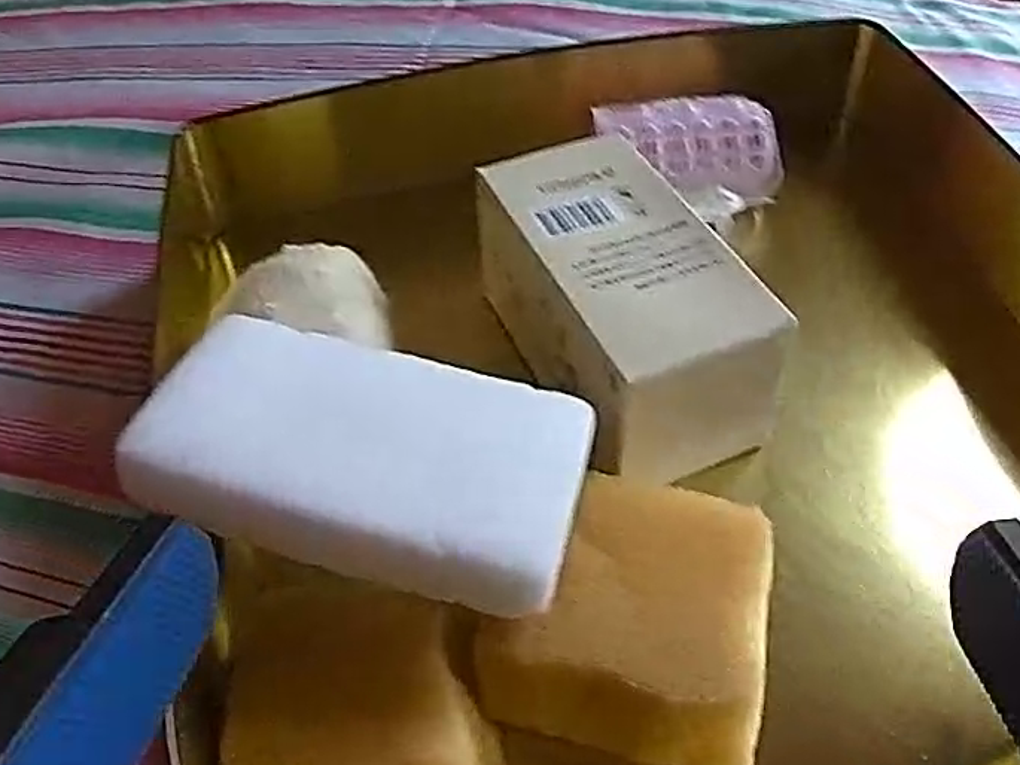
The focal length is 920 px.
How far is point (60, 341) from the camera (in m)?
0.29
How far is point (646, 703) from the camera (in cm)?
17.1
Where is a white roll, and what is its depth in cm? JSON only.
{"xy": [319, 296], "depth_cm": 25.0}
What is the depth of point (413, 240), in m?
0.33
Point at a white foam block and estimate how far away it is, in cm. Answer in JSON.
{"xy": [364, 460], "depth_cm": 18.7}
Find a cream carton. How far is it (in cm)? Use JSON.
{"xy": [632, 304], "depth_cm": 23.7}
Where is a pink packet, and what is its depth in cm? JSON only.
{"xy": [691, 140], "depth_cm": 32.4}
